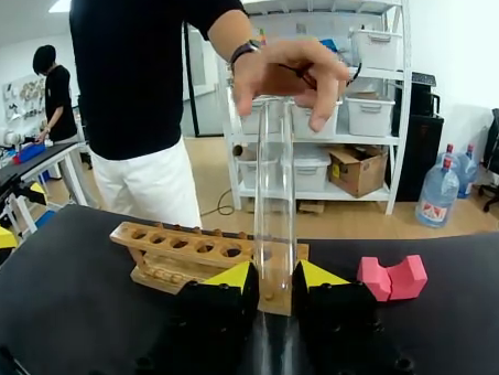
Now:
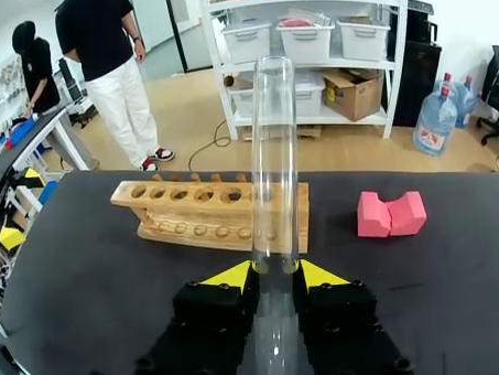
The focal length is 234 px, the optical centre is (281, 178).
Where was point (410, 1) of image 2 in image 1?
[414, 74]
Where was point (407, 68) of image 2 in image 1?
[410, 143]
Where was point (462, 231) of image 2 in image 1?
[464, 290]
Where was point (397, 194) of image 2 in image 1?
[397, 260]
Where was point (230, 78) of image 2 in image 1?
[239, 148]
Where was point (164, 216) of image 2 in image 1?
[160, 265]
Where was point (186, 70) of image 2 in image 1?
[198, 134]
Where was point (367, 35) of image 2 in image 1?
[373, 111]
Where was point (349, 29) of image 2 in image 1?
[356, 104]
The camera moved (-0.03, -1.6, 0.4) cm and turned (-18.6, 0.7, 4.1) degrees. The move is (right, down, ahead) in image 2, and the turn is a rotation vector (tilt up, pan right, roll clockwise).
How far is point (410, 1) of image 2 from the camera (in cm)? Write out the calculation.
Match in image 1: (414, 74)
Lens distortion: too large to triangulate
Estimated depth ≈ 110.1 cm
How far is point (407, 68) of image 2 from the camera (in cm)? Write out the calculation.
Match in image 1: (410, 143)
Lens distortion: too large to triangulate
Estimated depth ≈ 131.0 cm
